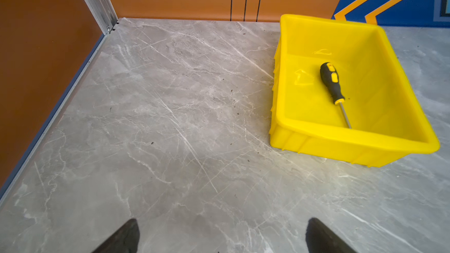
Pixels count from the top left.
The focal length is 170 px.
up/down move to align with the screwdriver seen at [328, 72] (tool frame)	up 1.3 inches
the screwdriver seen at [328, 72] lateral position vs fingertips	right 7.6 inches
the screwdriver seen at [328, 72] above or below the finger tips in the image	above
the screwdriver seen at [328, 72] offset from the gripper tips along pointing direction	10.5 inches
